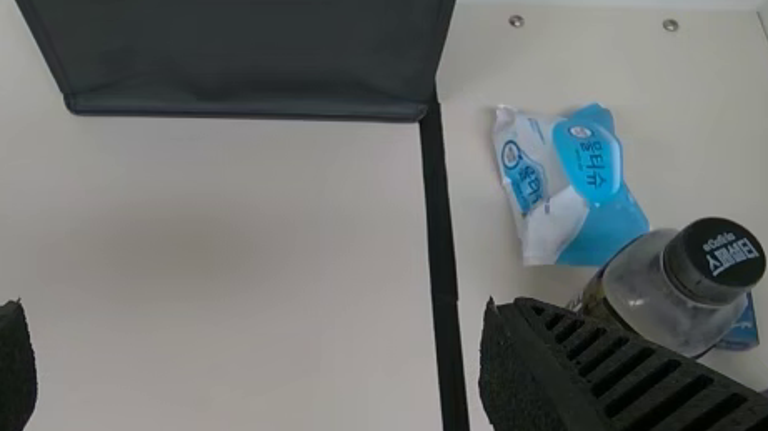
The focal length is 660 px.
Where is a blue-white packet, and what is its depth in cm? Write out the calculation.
Position in the image: (575, 207)
Endpoints: (508, 197), (621, 167)
Apparent size = √((621 - 508)² + (197 - 167)²) = 117 px
True size ≈ 7.9 cm
Distance = focal length · true size / apparent size = 660 · 7.9 / 117 = 44.6 cm
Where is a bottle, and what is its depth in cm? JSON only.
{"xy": [675, 287], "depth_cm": 31.8}
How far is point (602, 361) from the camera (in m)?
0.092
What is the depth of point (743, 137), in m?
0.539
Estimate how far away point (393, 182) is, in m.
0.515
